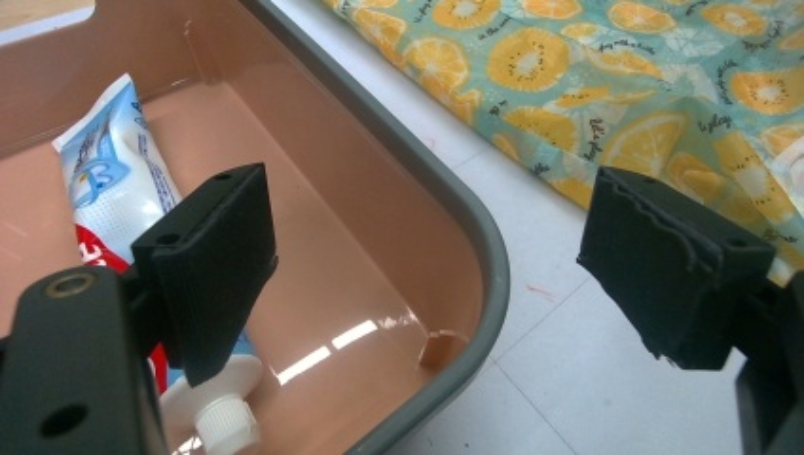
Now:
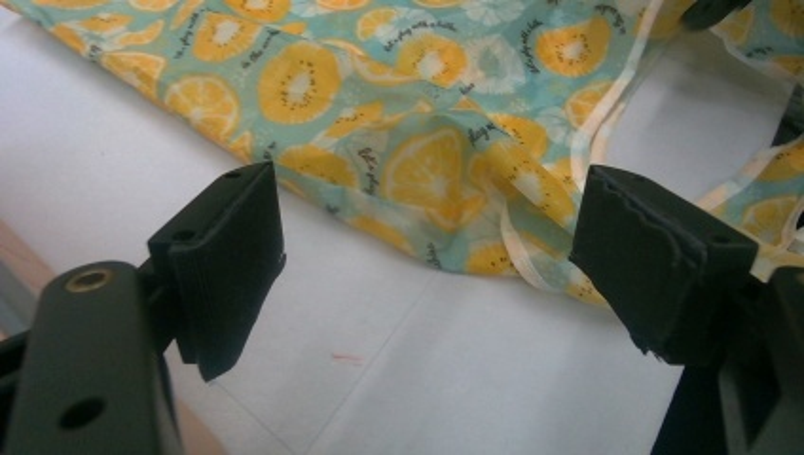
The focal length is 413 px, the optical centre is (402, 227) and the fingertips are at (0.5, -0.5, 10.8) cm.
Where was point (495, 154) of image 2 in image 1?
[730, 142]
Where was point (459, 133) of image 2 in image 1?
[699, 118]
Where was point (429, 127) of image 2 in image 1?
[675, 106]
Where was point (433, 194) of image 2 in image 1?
[651, 169]
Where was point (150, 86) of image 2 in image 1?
[393, 39]
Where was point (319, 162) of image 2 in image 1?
[548, 123]
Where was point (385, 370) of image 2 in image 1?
[576, 310]
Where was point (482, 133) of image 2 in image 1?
[724, 121]
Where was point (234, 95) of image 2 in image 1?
[465, 59]
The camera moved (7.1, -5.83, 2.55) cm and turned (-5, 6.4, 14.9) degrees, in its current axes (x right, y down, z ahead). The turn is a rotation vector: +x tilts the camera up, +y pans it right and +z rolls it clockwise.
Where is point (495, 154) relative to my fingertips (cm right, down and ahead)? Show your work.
Match in image 1: (730, 142)
Lens distortion: small
Corrected for the turn = (730, 142) rotated by (5, -6.4, -14.9) degrees = (634, 39)
Disparity in x = 634 - 495 = 139 px
Pixels from centre = 634 - 402 = 232 px
Depth = (focal length * move right - pixels from centre * move ahead) / disparity = (413 * 7.1 - 232 * 2.55) / 139 = (2932.3 - 591.6) / 139 = 2340.7 / 139 = 16.8 cm
Right of the camera = (x - centre x) * depth / focal length = (495 - 402) * 16.8 / 413 = 3.8 cm
Down from the camera = (y - centre y) * depth / focal length = (154 - 227) * 16.8 / 413 = -3.0 cm
Offset = (right, down, depth) - fingertips = (3.8, -3.0, 16.8) - (0.5, -0.5, 10.8) = (3.3, -2.5, 6.0) cm
Between the fingers? no
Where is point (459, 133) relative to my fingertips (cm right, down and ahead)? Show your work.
Match in image 1: (699, 118)
Lens distortion: small
Corrected for the turn = (699, 118) rotated by (5, -6.4, -14.9) degrees = (603, 22)
Disparity in x = 603 - 459 = 144 px
Pixels from centre = 603 - 402 = 201 px
Depth = (focal length * move right - pixels from centre * move ahead) / disparity = (413 * 7.1 - 201 * 2.55) / 144 = (2932.3 - 512.55) / 144 = 2419.75 / 144 = 16.8 cm
Right of the camera = (x - centre x) * depth / focal length = (459 - 402) * 16.8 / 413 = 2.3 cm
Down from the camera = (y - centre y) * depth / focal length = (133 - 227) * 16.8 / 413 = -3.8 cm
Offset = (right, down, depth) - fingertips = (2.3, -3.8, 16.8) - (0.5, -0.5, 10.8) = (1.8, -3.3, 6.0) cm
Between the fingers? no
